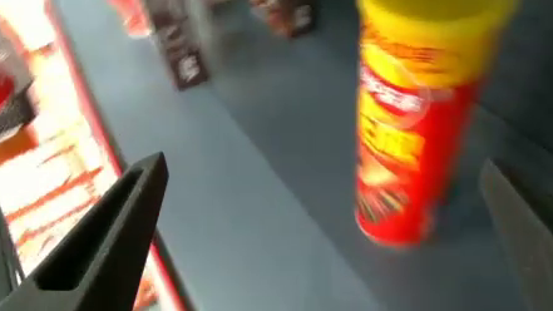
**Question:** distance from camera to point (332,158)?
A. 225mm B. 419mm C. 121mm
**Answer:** B

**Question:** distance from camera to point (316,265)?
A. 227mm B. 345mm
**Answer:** B

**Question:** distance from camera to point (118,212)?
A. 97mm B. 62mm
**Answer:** A

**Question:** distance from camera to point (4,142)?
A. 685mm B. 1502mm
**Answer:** A

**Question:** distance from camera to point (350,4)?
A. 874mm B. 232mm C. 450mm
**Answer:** C

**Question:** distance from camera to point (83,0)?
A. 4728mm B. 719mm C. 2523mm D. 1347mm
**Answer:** B

